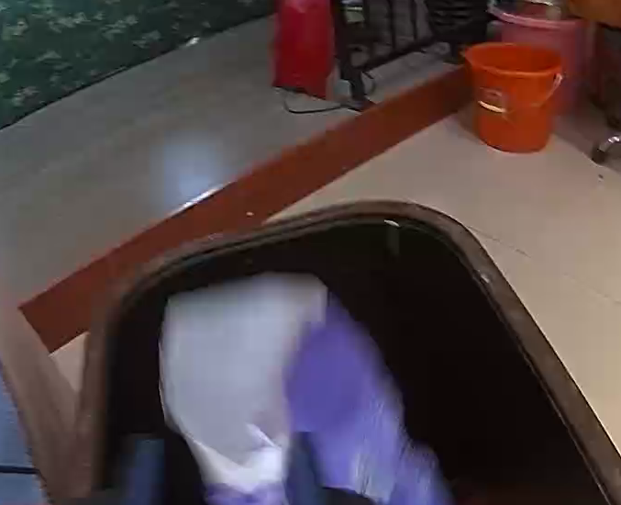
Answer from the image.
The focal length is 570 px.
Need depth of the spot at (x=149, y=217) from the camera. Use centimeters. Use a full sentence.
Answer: The spot at (x=149, y=217) appears at a camera distance of 125.4 centimeters.
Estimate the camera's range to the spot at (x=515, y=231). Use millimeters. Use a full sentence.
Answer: Looking through the camera, the spot at (x=515, y=231) is about 1242 millimeters away.
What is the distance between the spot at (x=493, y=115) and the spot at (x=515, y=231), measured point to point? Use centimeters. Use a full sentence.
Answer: The straight-line distance between the spot at (x=493, y=115) and the spot at (x=515, y=231) is 41.9 centimeters.
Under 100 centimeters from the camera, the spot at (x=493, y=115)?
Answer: nope
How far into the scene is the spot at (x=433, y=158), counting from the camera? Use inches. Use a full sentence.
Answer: From the viewpoint of this photo, the spot at (x=433, y=158) is 61.0 inches away.
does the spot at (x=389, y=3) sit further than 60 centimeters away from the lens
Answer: yep
